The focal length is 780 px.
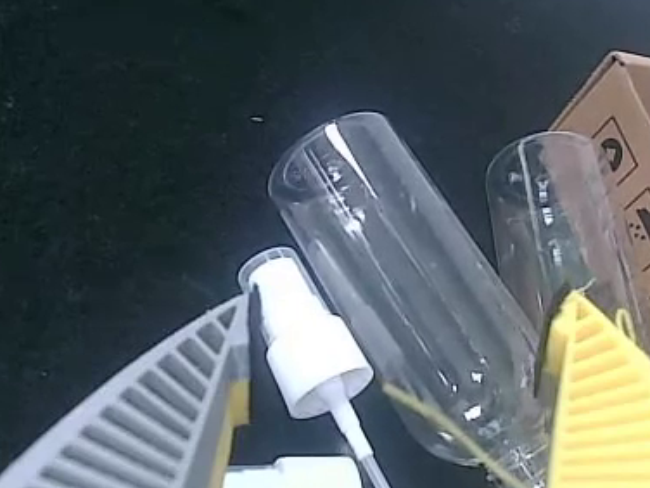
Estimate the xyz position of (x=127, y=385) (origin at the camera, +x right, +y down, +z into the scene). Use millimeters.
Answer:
(-27, 19, 110)

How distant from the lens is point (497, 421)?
19.2cm

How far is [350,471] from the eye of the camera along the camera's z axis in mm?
180

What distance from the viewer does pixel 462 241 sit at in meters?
0.206

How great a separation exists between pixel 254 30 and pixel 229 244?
95mm

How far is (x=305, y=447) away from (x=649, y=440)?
116 mm

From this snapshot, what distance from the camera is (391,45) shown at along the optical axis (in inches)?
11.95

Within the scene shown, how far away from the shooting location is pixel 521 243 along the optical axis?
0.804 feet

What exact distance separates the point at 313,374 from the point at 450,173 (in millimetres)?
114

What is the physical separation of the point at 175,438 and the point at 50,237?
11.7 cm

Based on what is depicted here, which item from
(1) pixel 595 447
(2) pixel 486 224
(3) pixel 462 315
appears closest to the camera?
(1) pixel 595 447

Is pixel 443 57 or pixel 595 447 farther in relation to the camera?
pixel 443 57

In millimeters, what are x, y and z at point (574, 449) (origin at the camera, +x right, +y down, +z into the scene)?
(30, 24, 94)

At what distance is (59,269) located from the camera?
0.200m

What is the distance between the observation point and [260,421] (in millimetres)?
198

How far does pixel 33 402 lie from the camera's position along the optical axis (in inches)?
7.09

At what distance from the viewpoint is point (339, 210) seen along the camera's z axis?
20.8cm

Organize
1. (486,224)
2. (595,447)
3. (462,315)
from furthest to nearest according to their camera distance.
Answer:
(486,224), (462,315), (595,447)

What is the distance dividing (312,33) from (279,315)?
0.435 ft

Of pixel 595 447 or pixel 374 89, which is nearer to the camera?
pixel 595 447

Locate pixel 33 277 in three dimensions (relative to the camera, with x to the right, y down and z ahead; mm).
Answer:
(-71, 8, 196)

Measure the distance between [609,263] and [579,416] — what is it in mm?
137
